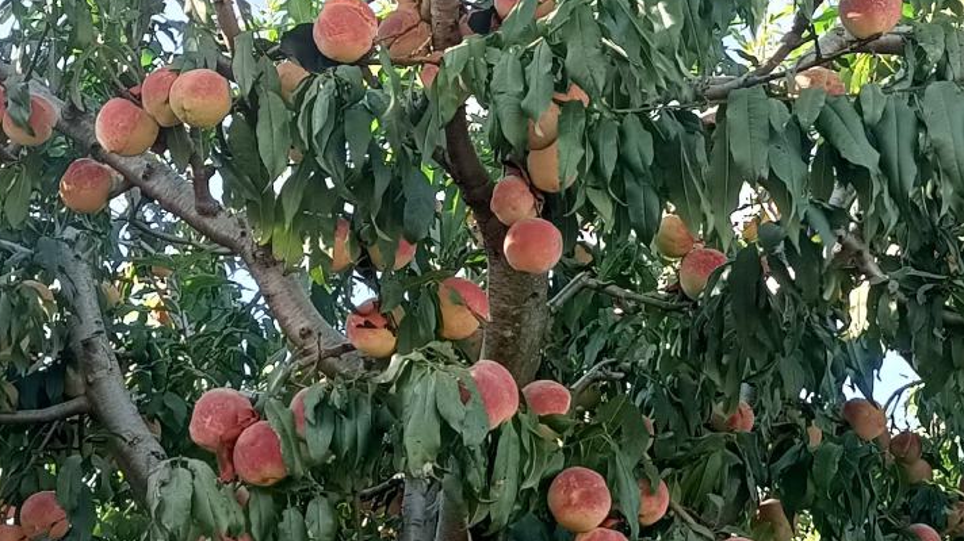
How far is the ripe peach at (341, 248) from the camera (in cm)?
212.3
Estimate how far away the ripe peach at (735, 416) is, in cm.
231.0
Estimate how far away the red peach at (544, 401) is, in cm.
193.6
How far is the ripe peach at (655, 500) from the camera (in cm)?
202.9
